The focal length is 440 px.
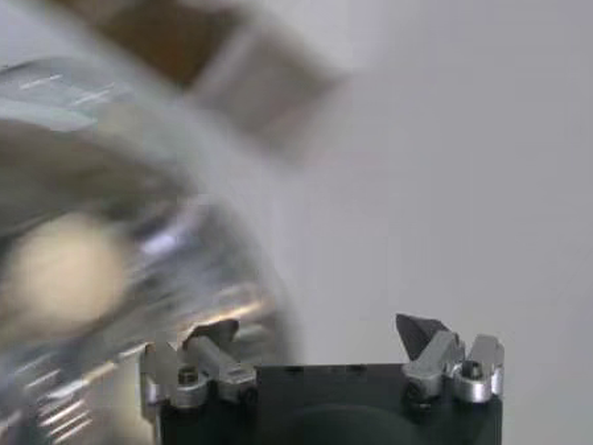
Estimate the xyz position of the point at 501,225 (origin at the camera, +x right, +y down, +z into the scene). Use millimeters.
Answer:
(221, 3, 463)

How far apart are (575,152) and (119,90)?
636mm

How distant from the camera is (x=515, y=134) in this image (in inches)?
19.72

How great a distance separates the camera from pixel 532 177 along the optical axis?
45.6 centimetres

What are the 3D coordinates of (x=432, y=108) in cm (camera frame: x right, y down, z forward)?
(20.3, -16.9, 64.9)

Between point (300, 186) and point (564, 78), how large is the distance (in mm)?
500

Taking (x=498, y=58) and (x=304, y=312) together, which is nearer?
(x=498, y=58)

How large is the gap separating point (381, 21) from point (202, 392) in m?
0.910

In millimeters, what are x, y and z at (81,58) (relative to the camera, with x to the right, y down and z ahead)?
(-330, -251, 677)

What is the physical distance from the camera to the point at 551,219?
42.3 centimetres

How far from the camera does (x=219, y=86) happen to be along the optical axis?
2.882 ft

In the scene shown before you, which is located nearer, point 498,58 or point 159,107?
point 498,58

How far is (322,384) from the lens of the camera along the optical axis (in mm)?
161

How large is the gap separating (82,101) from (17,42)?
10.9cm

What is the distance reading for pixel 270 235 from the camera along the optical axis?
0.752 metres

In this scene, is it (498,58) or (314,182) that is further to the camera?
(314,182)

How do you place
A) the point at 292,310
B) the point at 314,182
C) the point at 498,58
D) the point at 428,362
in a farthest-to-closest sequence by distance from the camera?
the point at 314,182
the point at 292,310
the point at 498,58
the point at 428,362

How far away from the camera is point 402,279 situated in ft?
1.787

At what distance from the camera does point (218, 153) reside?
78.1 centimetres

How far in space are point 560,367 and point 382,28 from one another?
0.741 m

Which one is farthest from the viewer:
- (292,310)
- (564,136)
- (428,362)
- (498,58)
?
(292,310)

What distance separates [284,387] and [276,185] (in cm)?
70.4

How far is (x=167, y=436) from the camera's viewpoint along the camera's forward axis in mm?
138
